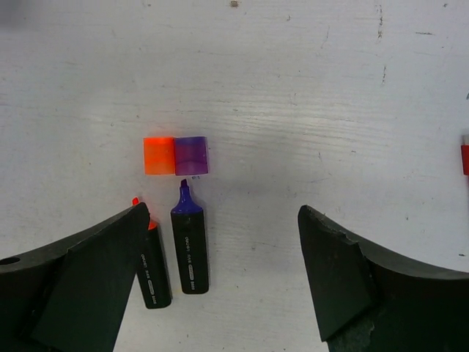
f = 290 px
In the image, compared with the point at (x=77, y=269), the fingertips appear higher.
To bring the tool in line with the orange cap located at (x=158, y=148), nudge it left.
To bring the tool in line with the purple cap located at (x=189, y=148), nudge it left.
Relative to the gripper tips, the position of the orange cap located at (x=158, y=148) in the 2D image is higher.
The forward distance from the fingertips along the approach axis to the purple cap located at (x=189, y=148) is 82 millimetres.
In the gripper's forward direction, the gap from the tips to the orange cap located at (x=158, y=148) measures 84 millimetres.
